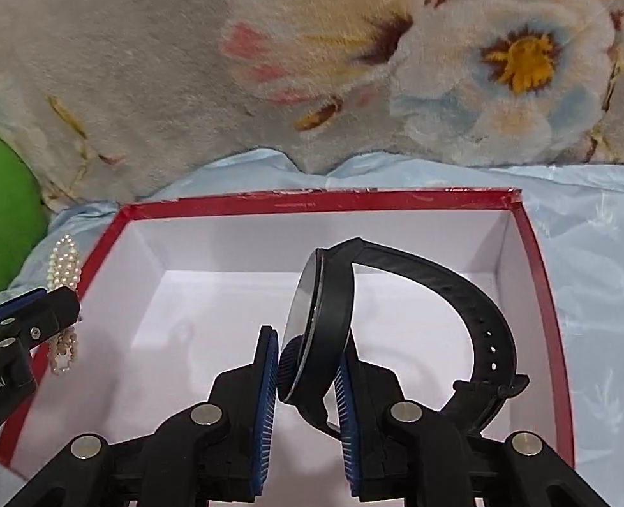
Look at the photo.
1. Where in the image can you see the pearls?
(65, 259)
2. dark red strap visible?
Nope.
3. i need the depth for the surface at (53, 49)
About 30.1 centimetres from the camera.
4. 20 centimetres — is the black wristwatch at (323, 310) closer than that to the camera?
Yep.
